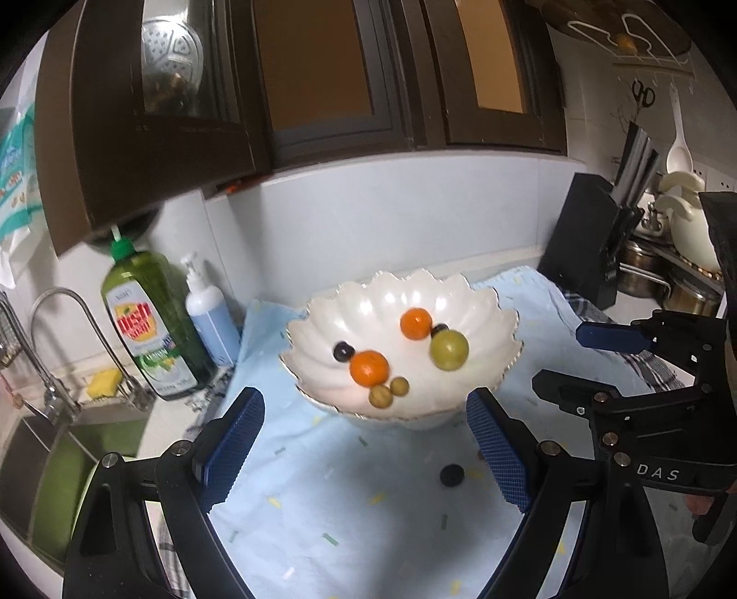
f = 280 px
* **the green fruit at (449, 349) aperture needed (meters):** 0.048
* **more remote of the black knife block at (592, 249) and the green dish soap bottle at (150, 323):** black knife block
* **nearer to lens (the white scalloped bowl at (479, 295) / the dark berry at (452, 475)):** dark berry
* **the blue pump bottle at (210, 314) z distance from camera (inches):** 13.9
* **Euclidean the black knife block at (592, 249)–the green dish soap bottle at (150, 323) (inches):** 26.4
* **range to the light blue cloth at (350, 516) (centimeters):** 20.4
